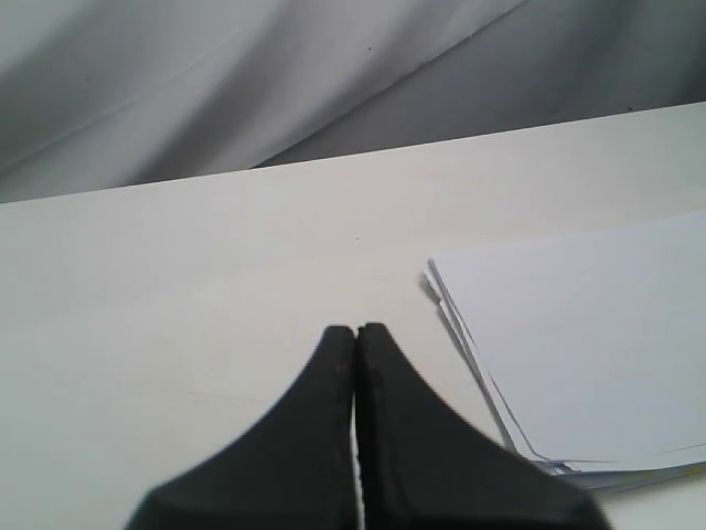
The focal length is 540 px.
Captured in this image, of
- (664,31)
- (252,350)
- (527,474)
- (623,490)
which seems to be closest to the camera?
(527,474)

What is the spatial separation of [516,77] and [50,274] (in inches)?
36.16

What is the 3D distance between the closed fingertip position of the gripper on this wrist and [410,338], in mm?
284

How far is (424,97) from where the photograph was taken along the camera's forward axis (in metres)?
1.064

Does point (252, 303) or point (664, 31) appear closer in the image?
point (252, 303)

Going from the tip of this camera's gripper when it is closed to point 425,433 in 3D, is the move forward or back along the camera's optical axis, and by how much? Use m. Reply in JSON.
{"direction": "back", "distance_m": 0.046}

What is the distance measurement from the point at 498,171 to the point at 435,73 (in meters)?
0.474

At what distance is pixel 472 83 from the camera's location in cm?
108.0

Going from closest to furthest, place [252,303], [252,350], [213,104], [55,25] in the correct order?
[252,350]
[252,303]
[55,25]
[213,104]

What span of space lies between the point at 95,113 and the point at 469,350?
77.9 cm

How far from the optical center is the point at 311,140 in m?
1.039

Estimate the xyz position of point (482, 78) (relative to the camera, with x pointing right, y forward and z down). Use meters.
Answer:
(0.260, 1.081, -0.320)

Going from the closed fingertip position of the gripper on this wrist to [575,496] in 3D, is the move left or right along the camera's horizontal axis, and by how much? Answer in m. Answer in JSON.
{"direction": "right", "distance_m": 0.021}

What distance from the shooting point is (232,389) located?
37.3 centimetres

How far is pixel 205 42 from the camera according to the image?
90.0 cm

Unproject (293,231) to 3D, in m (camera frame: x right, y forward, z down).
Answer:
(-0.060, 0.562, -0.010)

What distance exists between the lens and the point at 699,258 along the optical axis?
1.450 ft

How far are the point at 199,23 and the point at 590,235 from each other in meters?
0.699

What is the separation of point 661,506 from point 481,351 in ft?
0.434

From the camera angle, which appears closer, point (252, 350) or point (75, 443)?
point (75, 443)

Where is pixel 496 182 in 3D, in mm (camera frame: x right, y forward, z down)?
(164, 614, -65)

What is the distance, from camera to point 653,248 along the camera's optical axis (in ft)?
1.510

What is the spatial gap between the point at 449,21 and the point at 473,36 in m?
0.062

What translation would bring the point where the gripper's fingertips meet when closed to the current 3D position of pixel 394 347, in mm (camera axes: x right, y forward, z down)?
(7, -15, -11)

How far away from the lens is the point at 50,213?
652mm

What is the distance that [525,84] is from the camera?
1.114m

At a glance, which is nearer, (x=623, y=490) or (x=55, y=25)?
(x=623, y=490)
